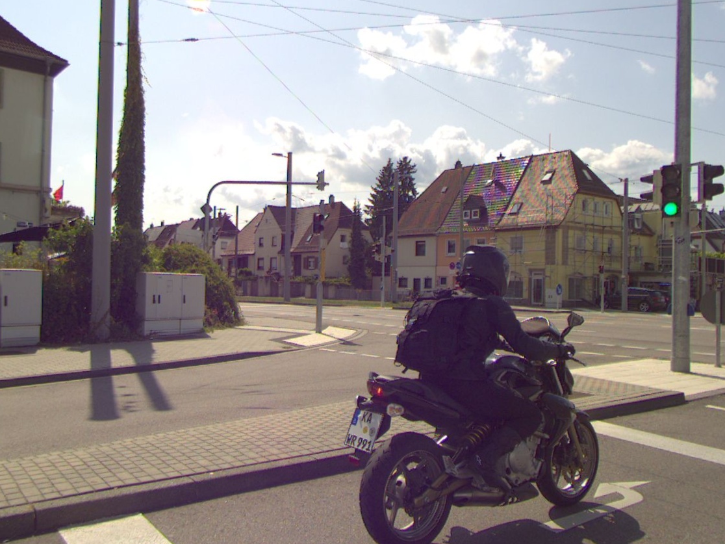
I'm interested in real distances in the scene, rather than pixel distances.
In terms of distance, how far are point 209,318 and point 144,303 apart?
282 cm

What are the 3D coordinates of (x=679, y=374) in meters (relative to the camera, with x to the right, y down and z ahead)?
(4.42, 1.40, 9.90)

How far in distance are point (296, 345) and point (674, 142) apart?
24.7ft

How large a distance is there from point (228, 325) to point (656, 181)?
33.5 ft

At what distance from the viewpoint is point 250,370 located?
9.70m

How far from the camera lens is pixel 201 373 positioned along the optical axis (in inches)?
374

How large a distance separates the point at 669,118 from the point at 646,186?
3.50 ft

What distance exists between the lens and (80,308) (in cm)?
1368

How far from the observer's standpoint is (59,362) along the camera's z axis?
958 centimetres

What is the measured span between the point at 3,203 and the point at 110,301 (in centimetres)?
1418

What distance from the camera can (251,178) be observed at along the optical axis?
2731 centimetres

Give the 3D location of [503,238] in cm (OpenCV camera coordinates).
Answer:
(1147, -265, 5613)

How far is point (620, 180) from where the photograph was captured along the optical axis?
48.7 metres

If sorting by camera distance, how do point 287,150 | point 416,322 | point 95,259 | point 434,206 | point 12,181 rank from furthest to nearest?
point 434,206 > point 287,150 > point 12,181 > point 95,259 > point 416,322

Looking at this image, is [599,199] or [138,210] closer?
[138,210]

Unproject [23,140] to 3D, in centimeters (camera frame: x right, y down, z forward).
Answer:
(-1447, -541, 2551)

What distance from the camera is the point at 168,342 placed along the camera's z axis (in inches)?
501

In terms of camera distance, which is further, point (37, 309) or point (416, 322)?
point (37, 309)

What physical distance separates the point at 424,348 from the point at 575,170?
182 feet

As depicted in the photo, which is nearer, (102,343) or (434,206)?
(102,343)

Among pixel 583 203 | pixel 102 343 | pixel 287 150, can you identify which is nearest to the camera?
pixel 102 343

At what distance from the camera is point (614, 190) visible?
5771 cm

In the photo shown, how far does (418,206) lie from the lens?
214 feet
